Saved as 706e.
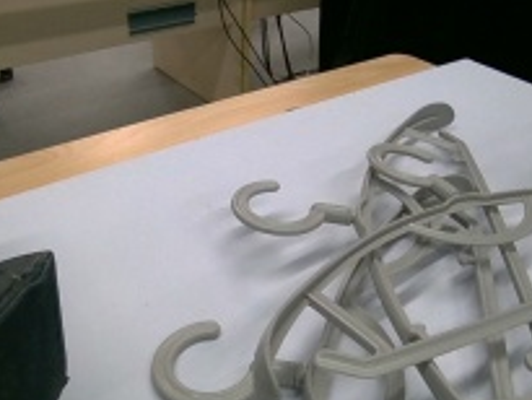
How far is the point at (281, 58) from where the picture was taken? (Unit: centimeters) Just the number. 205.6
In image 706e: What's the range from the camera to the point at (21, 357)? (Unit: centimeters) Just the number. 7.6
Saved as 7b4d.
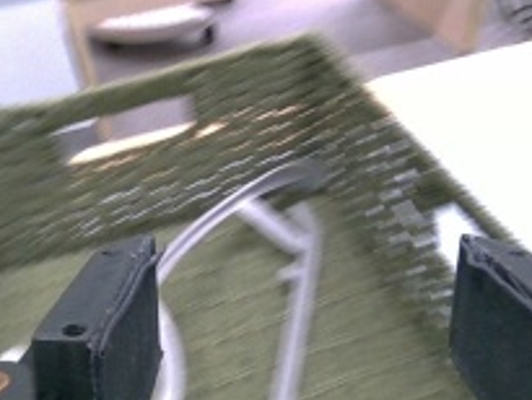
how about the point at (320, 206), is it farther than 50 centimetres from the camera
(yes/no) No
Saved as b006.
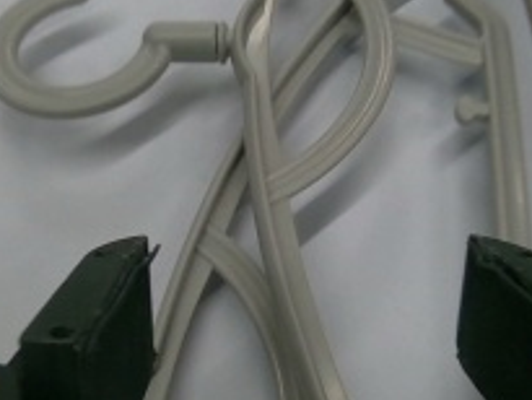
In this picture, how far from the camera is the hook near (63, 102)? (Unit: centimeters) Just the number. 17.6
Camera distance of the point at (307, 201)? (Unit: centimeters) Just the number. 18.3
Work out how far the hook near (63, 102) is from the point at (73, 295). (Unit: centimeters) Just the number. 11.3
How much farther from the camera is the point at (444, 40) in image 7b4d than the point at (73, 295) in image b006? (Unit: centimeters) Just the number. 183.7
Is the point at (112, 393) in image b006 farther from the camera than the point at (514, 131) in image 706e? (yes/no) No
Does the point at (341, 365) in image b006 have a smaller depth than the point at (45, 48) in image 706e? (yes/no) Yes
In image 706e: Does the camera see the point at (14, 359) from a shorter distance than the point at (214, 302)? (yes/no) Yes
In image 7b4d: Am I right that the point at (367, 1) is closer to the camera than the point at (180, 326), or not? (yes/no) No
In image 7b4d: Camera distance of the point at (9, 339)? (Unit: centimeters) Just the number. 32.0
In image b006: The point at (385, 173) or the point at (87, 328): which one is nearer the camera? point at (87, 328)
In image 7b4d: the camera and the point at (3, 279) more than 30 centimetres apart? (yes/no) Yes
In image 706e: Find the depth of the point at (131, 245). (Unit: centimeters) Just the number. 38.9
